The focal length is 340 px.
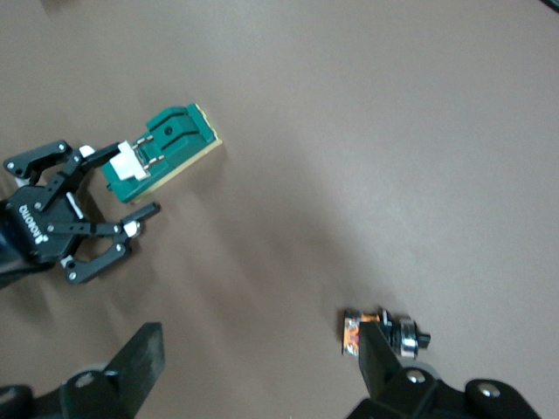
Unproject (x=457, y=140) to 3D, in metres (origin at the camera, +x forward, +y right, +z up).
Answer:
(0.317, 0.166, 0.066)

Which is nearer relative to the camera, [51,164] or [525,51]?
[525,51]

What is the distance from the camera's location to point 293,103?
34.3 centimetres

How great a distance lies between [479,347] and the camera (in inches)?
12.37

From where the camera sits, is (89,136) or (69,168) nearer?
(69,168)

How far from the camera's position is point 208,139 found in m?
0.333

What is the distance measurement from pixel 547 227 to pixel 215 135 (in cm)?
32.7

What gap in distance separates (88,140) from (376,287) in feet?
1.156

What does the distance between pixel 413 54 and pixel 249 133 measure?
178 mm

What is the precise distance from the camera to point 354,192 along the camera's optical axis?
1.094 feet

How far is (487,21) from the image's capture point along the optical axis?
1.024 ft

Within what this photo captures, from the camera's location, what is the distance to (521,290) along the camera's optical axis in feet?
1.013

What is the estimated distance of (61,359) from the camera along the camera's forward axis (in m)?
0.389

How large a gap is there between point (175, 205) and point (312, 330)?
195 millimetres

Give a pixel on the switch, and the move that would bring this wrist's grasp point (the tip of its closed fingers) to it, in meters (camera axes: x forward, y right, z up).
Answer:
[167, 148], offset (0.152, -0.096, 0.118)

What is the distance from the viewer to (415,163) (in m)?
0.324

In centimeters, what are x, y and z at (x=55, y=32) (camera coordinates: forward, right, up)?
(39.0, -26.3, 20.7)

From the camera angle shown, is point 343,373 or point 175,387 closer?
point 343,373
